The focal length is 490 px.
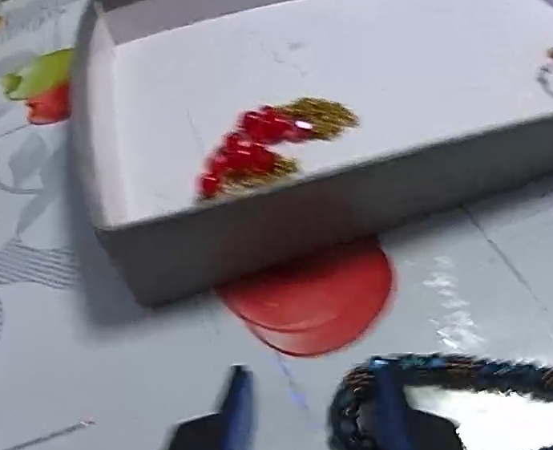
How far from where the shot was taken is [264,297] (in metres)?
0.148

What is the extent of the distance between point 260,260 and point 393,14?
0.189 metres

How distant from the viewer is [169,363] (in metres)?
0.135

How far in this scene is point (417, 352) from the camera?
131mm

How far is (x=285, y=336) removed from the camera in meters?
0.138

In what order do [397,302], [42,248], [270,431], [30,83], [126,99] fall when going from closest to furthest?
[270,431] → [397,302] → [42,248] → [126,99] → [30,83]

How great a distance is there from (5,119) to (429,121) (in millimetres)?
212

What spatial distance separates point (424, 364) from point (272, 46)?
180mm

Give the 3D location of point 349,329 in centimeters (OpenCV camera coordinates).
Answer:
(2.1, 3.0, 13.8)

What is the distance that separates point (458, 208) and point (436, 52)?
108 mm

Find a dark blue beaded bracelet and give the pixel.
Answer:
[510,399]

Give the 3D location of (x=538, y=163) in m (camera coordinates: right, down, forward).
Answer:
(0.093, -0.024, 0.159)

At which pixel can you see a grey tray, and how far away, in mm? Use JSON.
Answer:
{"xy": [239, 255], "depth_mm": 142}

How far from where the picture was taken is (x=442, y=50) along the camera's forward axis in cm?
23.2

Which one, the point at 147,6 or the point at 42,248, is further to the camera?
the point at 147,6

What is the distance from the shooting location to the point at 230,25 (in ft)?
0.864

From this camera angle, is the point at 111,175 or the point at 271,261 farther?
the point at 111,175

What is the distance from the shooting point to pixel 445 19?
0.255m

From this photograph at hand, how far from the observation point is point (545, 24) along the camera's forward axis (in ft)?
0.831
